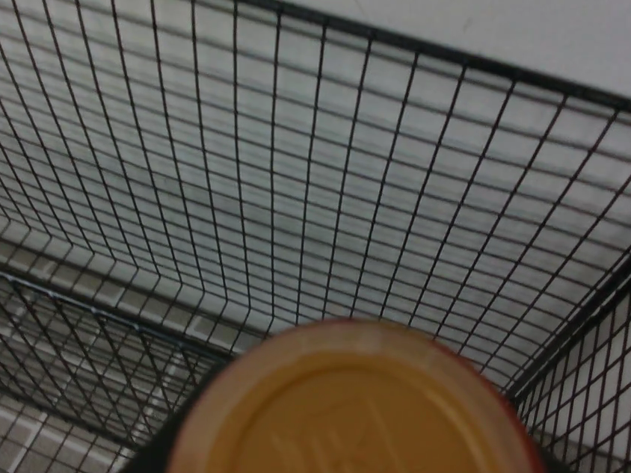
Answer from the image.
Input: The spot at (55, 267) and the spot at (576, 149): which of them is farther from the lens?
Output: the spot at (55, 267)
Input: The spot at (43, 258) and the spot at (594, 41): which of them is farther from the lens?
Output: the spot at (43, 258)
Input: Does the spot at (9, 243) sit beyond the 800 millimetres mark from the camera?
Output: no
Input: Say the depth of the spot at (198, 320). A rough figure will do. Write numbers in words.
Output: four hundred seven millimetres
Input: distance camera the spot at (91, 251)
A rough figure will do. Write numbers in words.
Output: four hundred twenty-seven millimetres
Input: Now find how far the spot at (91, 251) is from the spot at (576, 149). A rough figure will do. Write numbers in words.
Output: three hundred six millimetres
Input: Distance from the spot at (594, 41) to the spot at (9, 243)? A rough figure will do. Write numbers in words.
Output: three hundred sixty-eight millimetres
